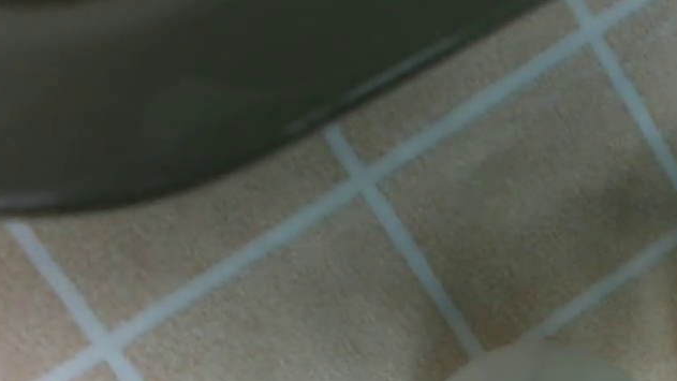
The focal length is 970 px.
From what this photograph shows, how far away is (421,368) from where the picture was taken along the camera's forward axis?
16.2cm

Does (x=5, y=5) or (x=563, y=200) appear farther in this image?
(x=563, y=200)

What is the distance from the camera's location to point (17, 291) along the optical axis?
0.16 metres

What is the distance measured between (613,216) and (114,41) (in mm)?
116

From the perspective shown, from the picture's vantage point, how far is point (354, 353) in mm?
161

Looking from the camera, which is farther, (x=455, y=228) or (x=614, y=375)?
(x=455, y=228)

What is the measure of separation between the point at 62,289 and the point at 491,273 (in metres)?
0.07

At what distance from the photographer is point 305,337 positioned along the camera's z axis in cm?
16.0

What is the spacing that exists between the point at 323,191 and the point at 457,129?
0.03m

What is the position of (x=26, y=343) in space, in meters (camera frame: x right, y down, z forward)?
(-0.047, 0.024, 0.156)

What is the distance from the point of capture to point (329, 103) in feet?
0.23

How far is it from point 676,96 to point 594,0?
2.2 centimetres

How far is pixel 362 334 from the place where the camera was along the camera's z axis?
0.16m

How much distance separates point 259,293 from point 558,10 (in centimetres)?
7.0

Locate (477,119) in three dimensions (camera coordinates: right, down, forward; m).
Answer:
(0.023, -0.012, 0.163)

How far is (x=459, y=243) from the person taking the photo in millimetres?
163

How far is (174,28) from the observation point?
0.07 m

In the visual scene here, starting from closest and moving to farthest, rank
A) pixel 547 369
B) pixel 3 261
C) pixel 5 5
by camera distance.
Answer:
pixel 5 5 → pixel 547 369 → pixel 3 261

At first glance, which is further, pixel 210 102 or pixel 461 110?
pixel 461 110

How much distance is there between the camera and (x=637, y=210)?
0.544 ft

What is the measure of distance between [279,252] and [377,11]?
0.09m

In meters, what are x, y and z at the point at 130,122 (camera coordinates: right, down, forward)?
(-0.014, -0.005, 0.070)

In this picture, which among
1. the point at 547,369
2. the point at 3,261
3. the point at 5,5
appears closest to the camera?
the point at 5,5
